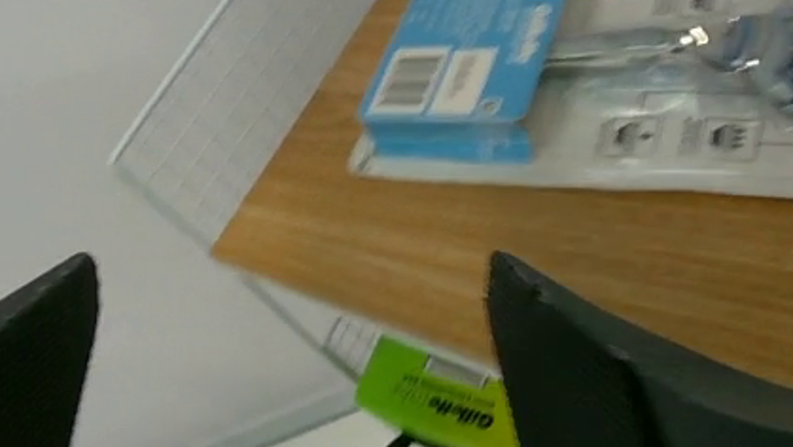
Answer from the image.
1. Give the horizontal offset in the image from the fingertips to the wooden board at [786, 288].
right by 13.3 centimetres
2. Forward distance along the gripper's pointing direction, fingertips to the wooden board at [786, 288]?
2.0 centimetres
